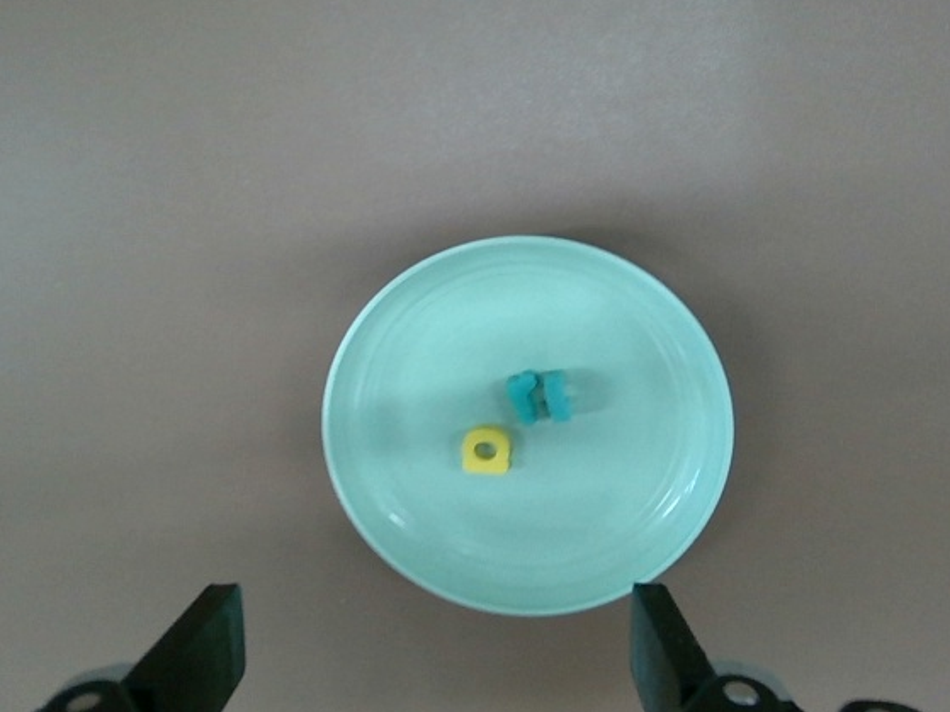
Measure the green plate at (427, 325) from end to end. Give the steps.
Real span ≈ 19.7 cm
Opposite edges: (322, 426), (733, 426)
Apparent span = 733 - 322 = 411 px
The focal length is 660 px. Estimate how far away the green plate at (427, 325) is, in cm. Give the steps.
Depth = focal length × real span / apparent span = 660 × 19.7 / 411 = 31.6 cm
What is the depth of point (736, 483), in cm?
34.3
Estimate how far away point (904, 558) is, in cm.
34.6
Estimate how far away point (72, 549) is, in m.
0.393
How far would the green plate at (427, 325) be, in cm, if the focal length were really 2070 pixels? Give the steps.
Depth = focal length × real span / apparent span = 2070 × 19.7 / 411 = 99.2 cm
